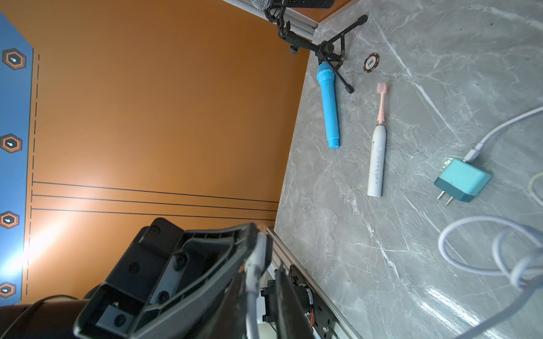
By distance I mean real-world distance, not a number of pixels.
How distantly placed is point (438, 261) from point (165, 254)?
1.280 feet

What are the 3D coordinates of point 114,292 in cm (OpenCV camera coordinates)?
(-9.5, 6.9, 12.2)

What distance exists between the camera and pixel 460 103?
0.333 meters

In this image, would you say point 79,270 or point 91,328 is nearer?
point 91,328

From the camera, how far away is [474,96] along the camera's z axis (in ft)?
1.045

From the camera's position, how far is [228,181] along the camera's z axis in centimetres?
76.4

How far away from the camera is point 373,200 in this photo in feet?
1.464

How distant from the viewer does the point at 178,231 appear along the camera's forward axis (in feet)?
0.510

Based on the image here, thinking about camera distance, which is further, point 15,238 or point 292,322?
point 15,238

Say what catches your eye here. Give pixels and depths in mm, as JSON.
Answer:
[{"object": "white toothbrush", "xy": [376, 164], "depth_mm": 425}]

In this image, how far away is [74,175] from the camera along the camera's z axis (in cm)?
56.8

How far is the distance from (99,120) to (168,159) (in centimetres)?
20.7

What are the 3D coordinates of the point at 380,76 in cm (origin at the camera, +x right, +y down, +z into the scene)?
(23.6, -19.0, 46.2)

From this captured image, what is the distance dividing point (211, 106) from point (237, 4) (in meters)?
0.310

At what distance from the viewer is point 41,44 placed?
1.589ft

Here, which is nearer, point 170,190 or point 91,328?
point 91,328

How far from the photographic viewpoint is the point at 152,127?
2.051 ft

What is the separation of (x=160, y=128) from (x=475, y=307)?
766mm
